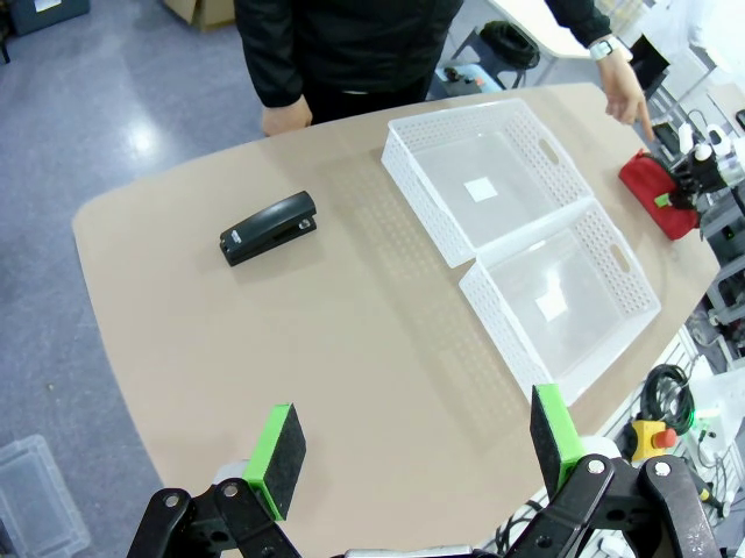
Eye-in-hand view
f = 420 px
i need the depth for the baskets 486 mm
Give me a length estimate for the black stapler. 117 mm
